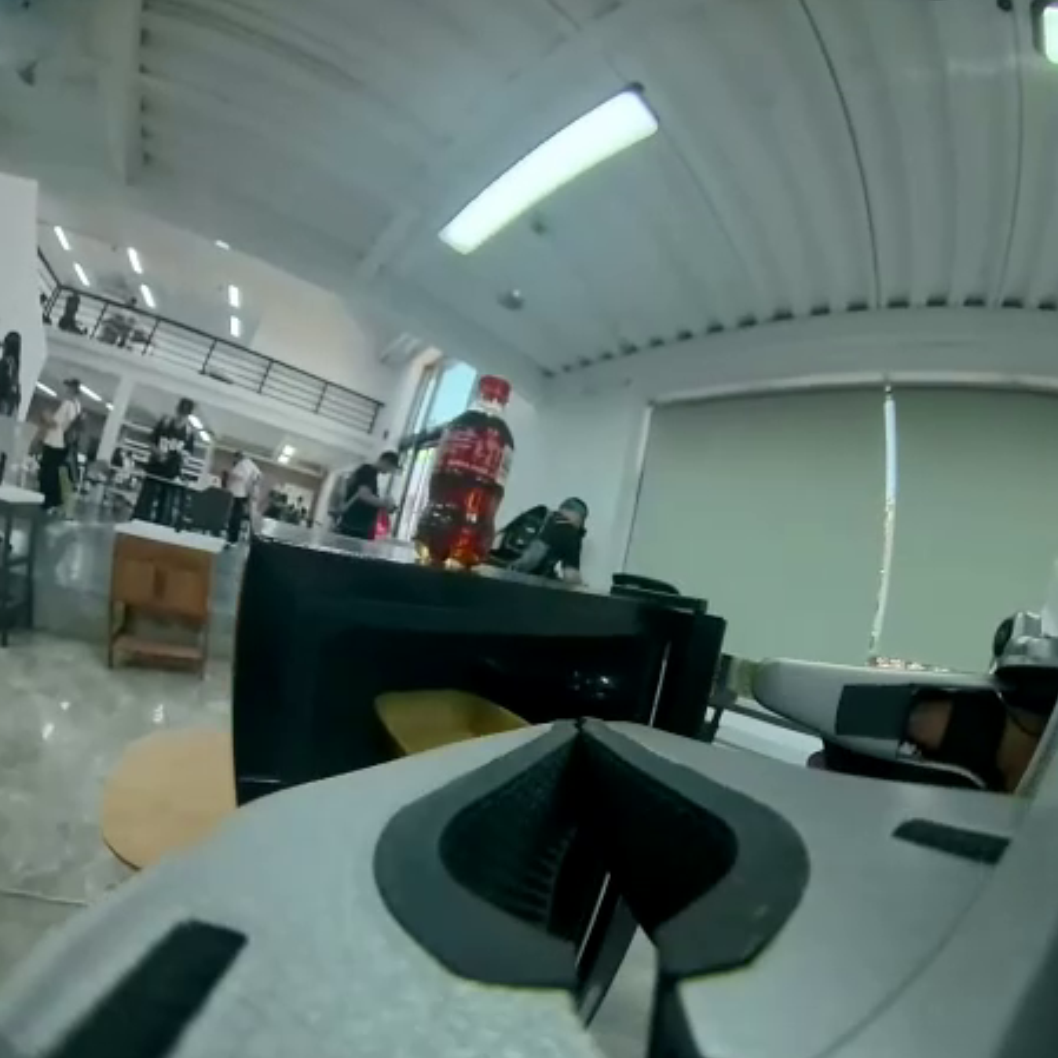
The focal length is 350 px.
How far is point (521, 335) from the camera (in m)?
2.73
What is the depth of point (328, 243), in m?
1.73
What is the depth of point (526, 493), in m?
3.20
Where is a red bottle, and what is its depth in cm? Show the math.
Location: (474, 453)
Edge pixels: (433, 462), (504, 480)
Span in pixels = sqrt((504 - 433)^2 + (480 - 462)^2) = 73 px
Real span ≈ 5.6 cm
Distance = focal length * real span / span in pixels = 350 * 5.6 / 73 = 26.8 cm
